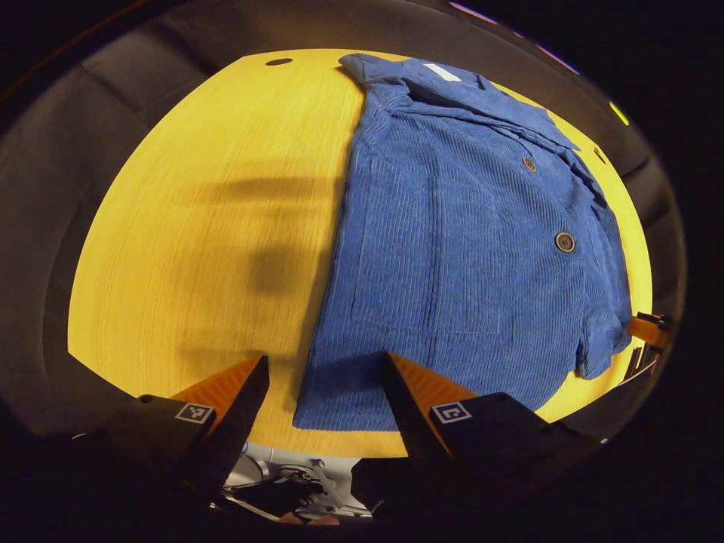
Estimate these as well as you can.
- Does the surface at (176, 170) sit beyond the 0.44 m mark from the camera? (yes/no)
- No
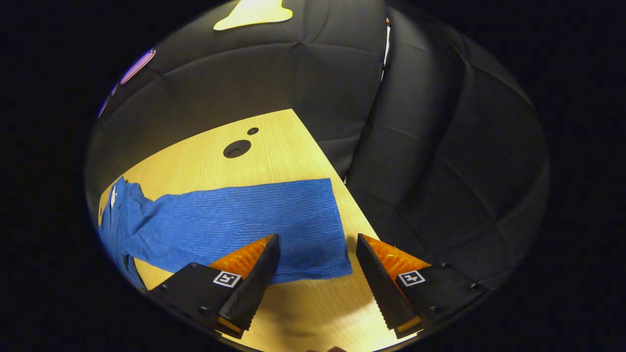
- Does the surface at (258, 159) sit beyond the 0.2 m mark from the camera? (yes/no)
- Yes
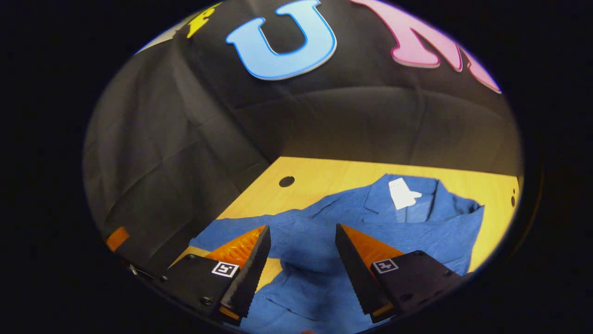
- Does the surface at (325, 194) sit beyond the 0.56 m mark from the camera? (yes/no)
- No
